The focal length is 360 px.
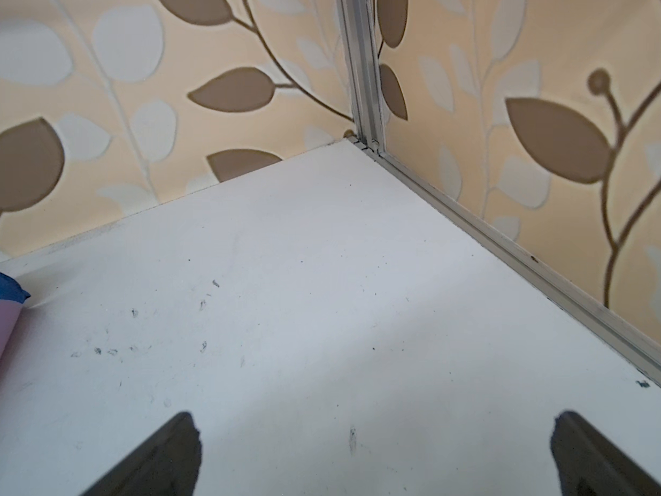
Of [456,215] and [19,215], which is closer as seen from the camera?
[456,215]

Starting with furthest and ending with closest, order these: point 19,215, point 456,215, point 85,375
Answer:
point 19,215 → point 456,215 → point 85,375

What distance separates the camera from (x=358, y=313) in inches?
11.32

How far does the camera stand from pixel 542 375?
214 mm

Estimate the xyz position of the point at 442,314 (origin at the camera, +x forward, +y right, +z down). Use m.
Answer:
(0.266, 0.086, 0.047)

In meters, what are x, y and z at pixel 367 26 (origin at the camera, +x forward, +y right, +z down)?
(0.483, 0.054, -0.290)

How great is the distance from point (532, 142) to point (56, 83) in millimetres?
508

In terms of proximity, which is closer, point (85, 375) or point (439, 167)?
point (85, 375)

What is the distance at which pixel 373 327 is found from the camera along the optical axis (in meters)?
0.273

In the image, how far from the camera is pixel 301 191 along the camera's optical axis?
44.9cm

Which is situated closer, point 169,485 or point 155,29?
point 169,485

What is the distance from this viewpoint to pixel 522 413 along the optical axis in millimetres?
202

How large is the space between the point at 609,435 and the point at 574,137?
201mm

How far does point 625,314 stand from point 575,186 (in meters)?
0.109

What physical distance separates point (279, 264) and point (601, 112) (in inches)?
11.48

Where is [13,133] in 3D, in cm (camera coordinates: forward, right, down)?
(44.3, -34.6, -12.1)

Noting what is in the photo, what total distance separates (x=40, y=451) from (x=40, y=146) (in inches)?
13.13

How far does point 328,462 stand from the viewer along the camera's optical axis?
0.213m

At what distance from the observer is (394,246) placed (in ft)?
1.098

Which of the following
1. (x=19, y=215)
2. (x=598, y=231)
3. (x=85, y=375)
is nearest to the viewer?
(x=598, y=231)

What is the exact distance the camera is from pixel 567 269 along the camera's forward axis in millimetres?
319

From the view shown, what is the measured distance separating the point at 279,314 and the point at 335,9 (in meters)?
0.408

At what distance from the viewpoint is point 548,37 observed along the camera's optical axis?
25.2cm
